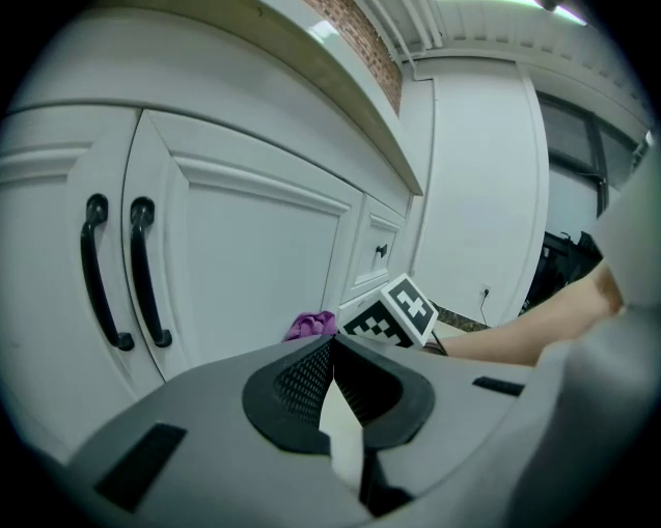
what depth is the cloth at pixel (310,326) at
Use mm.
about 226 mm
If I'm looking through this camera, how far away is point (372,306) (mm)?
about 137 mm
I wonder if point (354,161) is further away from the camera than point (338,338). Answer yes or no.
yes
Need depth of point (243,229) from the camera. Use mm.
about 132 mm
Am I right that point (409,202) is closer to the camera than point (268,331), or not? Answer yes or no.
no
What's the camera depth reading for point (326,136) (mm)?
about 158 mm
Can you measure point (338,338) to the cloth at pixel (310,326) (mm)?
about 140 mm
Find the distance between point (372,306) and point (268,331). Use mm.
about 141 mm
